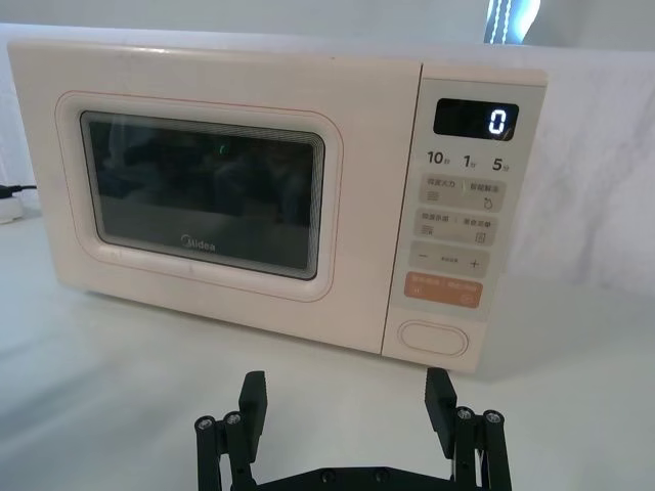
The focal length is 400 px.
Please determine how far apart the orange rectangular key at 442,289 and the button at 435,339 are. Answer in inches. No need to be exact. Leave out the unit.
2
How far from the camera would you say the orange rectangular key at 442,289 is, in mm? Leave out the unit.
322
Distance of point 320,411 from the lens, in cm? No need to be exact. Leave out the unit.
31
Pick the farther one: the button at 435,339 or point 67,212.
point 67,212
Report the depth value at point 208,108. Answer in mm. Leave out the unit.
315
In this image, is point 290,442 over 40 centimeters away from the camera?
No
